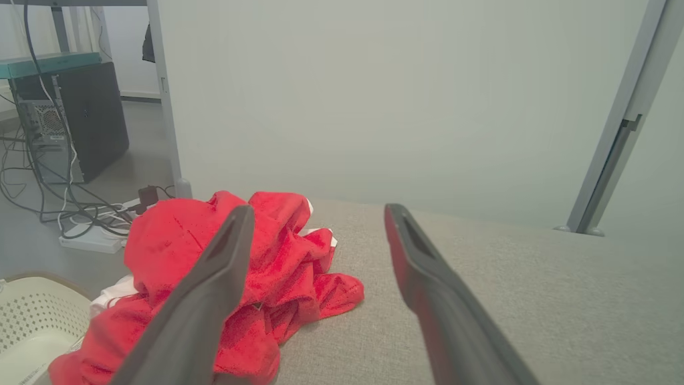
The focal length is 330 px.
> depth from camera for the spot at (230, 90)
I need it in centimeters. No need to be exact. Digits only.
76
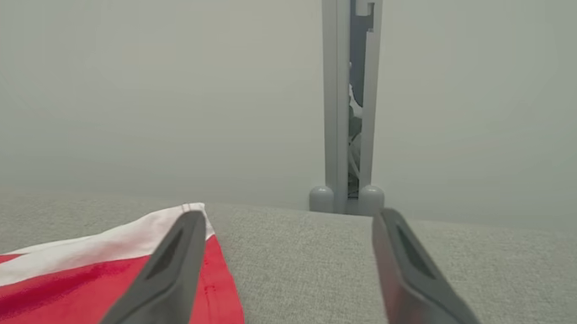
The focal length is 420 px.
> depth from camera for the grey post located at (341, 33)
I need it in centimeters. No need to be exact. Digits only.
56
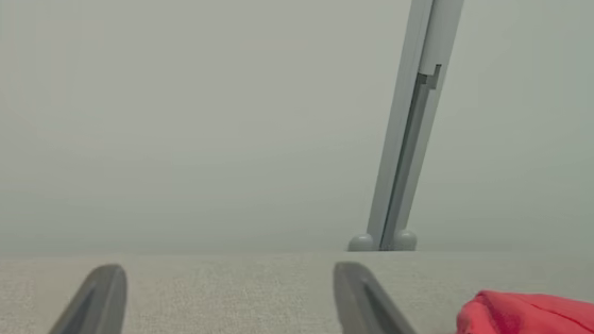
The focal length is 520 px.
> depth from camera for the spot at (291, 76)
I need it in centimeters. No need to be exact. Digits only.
72
